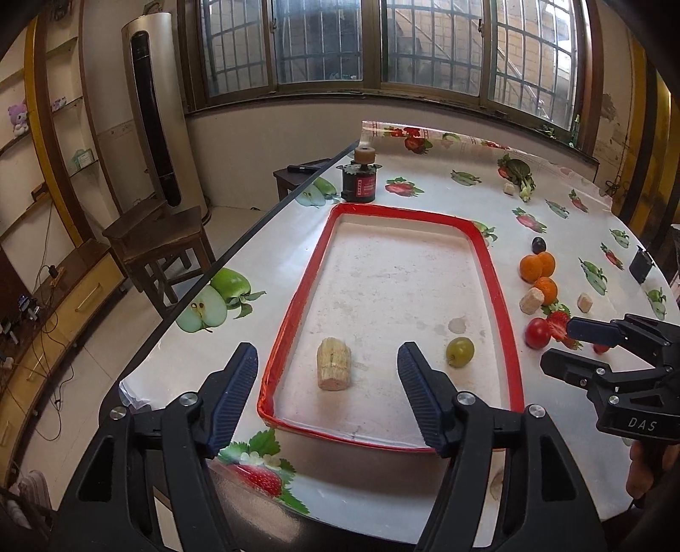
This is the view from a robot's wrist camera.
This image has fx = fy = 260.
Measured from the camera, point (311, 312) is 26 centimeters away.
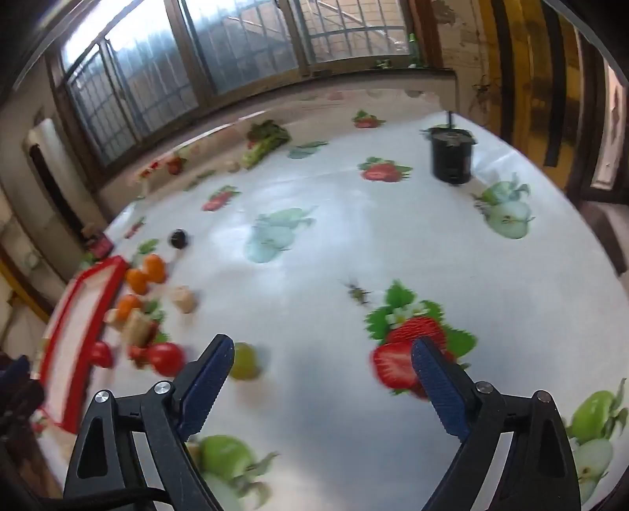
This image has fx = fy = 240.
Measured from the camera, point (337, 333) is 17 centimeters away.
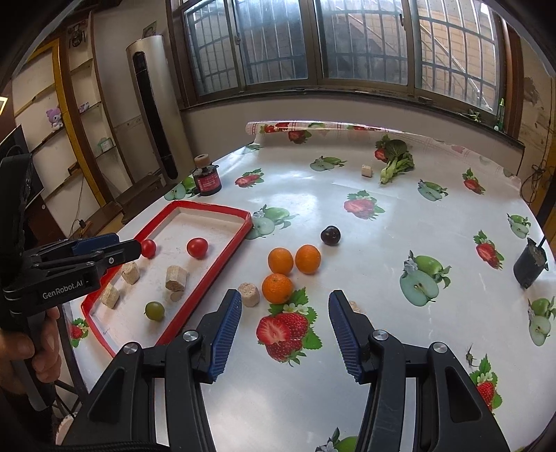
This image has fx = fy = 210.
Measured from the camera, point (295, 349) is 21 centimeters away.
